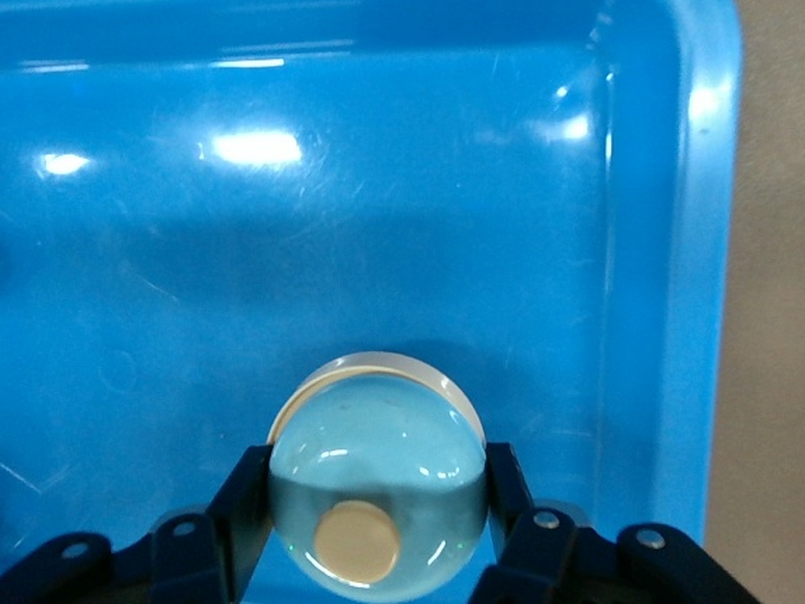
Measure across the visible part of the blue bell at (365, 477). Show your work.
Physical span ≈ 5.6 cm
Edge pixels: (269, 477), (485, 477)
Apparent span = 485 - 269 = 216 px
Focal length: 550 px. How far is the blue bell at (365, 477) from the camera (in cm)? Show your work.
Distance from the camera = focal length × physical span / apparent span = 550 × 5.6 / 216 = 14.3 cm
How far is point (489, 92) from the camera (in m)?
0.164
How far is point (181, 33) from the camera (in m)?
0.162
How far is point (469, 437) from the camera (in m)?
0.142
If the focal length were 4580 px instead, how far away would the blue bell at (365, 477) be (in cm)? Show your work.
Distance from the camera = focal length × physical span / apparent span = 4580 × 5.6 / 216 = 118.7 cm
